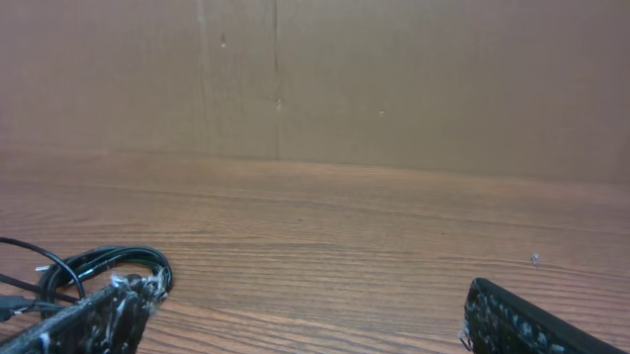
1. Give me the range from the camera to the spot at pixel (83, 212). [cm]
The camera is 47 cm from the spot at pixel (83, 212).
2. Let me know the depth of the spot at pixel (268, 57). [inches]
Looks like 23 in.
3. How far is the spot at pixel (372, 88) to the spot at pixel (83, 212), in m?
Roughly 0.50 m.
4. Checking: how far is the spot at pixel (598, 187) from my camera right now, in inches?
Its depth is about 22 in.
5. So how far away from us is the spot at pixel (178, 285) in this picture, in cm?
Its depth is about 34 cm.
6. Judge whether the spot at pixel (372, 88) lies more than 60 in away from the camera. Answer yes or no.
no
